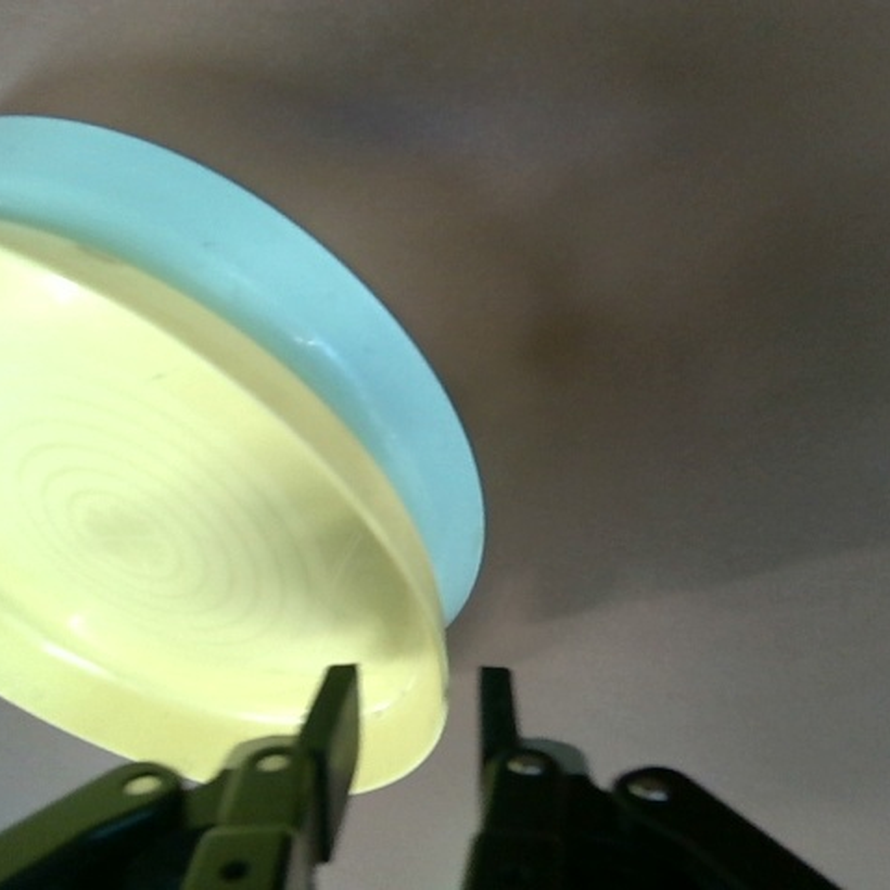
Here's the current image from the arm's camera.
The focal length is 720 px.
What planar nudge makes the fingers point straight at the yellow plate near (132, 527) in centimetres? -> Left 7.2 centimeters, up 3.8 centimeters
Distance the end effector must still advance to draw even with the yellow plate in centimetres? -> Around 1.9 centimeters
